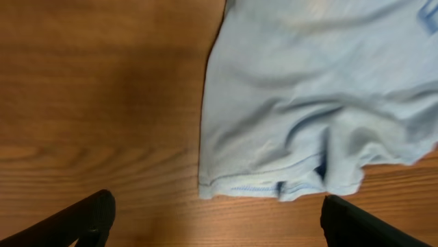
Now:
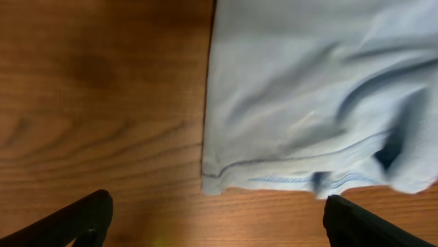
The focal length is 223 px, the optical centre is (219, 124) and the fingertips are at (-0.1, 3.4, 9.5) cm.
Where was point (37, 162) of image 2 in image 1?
[87, 177]
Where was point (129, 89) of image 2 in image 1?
[152, 129]
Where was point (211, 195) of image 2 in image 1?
[205, 200]
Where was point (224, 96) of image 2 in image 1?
[211, 132]
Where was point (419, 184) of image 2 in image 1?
[343, 188]
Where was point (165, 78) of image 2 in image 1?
[175, 122]
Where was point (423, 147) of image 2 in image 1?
[336, 163]
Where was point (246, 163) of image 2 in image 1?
[228, 176]
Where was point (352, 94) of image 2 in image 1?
[293, 129]
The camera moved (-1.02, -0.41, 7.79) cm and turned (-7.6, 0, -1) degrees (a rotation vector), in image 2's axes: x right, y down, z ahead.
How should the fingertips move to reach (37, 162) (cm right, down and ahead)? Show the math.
In image 1: (87, 177)
Lens distortion: small
Without the rotation = (87, 177) rotated by (7.6, 0, 1) degrees = (89, 144)
Disparity in x = 89 - 37 = 52 px
Pixels from centre = 89 - 219 = -130 px
Depth = (focal length * move right - pixels from centre * move ahead) / disparity = (223 * (-1.02) - (-130) * 7.79) / 52 = (-227.46 - (-1012.7)) / 52 = 785.24 / 52 = 15.1 cm
Right of the camera ~ -12.5 cm
Down from the camera ~ 2.6 cm
Offset = (right, down, depth) - fingertips = (-12.5, 2.6, 15.1) - (-0.1, 3.4, 9.5) = (-12.4, -0.8, 5.6) cm
Between the fingers? no
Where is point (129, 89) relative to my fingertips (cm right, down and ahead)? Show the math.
In image 1: (152, 129)
Lens distortion: small
Without the rotation = (152, 129) rotated by (7.6, 0, 1) degrees = (152, 98)
Disparity in x = 152 - 129 = 23 px
Pixels from centre = 152 - 219 = -67 px
Depth = (focal length * move right - pixels from centre * move ahead) / disparity = (223 * (-1.02) - (-67) * 7.79) / 23 = (-227.46 - (-521.93)) / 23 = 294.47 / 23 = 12.8 cm
Right of the camera = (x - centre x) * depth / focal length = (129 - 219) * 12.8 / 223 = -5.2 cm
Down from the camera = (y - centre y) * depth / focal length = (89 - 124) * 12.8 / 223 = -2.0 cm
Offset = (right, down, depth) - fingertips = (-5.2, -2.0, 12.8) - (-0.1, 3.4, 9.5) = (-5.1, -5.4, 3.3) cm
Between the fingers? no
